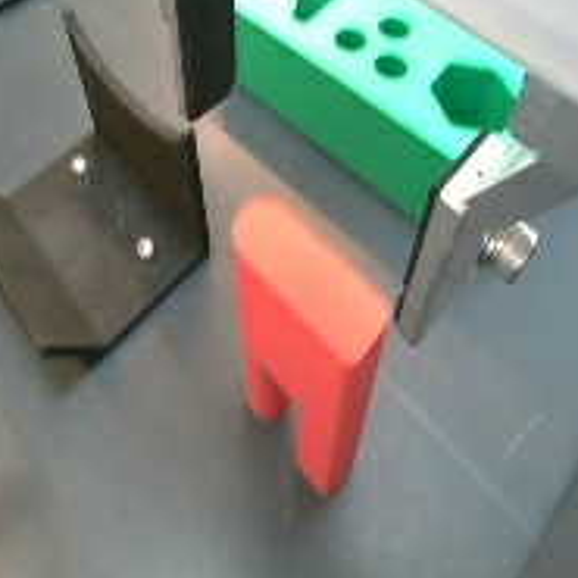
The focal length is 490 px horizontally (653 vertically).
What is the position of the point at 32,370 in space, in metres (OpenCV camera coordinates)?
(-0.143, 0.034, 0.266)

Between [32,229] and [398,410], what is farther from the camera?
[32,229]

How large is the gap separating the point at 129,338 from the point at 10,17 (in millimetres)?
288

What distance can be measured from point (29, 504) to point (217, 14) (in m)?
0.196

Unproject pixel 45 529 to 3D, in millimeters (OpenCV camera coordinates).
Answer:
(-117, 87, 229)

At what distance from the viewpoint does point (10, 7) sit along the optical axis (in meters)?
0.422

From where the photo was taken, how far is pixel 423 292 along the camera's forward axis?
0.409 ft

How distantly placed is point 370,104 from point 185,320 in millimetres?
146

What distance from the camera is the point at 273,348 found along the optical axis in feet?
0.639

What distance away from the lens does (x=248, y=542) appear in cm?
22.9

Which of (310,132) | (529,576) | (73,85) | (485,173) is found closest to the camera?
(485,173)

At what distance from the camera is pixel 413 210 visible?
313 mm

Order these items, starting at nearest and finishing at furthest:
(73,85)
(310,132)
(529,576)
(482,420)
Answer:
(529,576) < (482,420) < (310,132) < (73,85)

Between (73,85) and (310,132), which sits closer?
(310,132)

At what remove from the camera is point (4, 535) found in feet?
0.744

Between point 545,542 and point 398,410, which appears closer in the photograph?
point 545,542

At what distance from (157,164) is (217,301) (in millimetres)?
69

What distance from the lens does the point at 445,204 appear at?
0.106 meters

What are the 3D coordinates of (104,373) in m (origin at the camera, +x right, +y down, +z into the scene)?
(-0.102, 0.035, 0.266)

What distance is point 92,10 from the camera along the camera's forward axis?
42.0 cm

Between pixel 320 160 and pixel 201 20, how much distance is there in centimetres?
19.9

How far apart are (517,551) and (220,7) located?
218 mm

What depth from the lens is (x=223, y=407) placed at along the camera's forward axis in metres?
0.259
